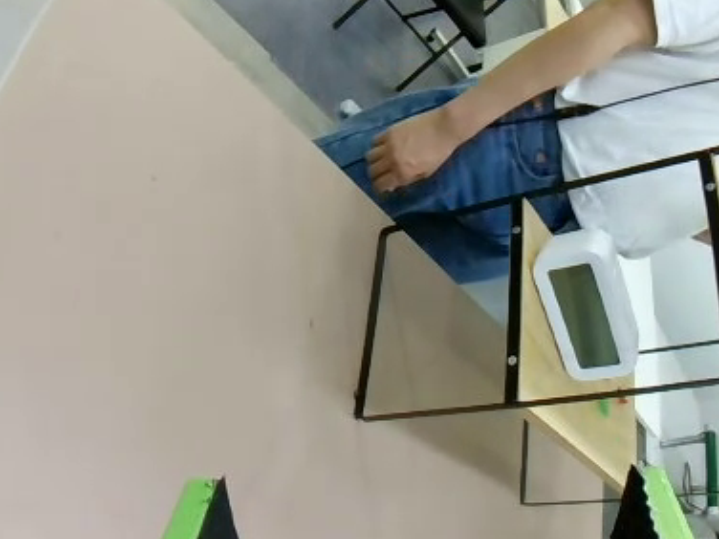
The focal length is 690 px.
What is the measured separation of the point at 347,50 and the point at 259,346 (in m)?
2.211

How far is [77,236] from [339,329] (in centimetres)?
27.8

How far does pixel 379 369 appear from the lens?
2.210ft

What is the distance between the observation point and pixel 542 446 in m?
0.991

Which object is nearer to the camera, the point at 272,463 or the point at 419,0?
the point at 272,463

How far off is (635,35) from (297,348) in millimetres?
556

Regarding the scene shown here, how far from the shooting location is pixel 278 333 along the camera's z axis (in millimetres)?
560

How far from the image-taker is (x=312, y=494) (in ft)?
1.815

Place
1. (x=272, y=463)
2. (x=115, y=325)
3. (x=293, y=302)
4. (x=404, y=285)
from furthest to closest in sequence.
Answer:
(x=404, y=285) > (x=293, y=302) > (x=272, y=463) > (x=115, y=325)

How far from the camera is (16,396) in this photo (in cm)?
35.9

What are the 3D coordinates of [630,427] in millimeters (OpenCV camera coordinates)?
(342, 197, 815)

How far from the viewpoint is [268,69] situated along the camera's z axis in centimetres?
212.6

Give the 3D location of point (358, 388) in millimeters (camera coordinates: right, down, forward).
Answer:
(-1, 111, 637)

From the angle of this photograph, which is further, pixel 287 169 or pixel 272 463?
pixel 287 169

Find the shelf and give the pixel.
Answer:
(568, 408)

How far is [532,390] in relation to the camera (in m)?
0.562

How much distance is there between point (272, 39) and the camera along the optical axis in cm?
217.5

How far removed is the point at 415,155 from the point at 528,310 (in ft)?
0.988
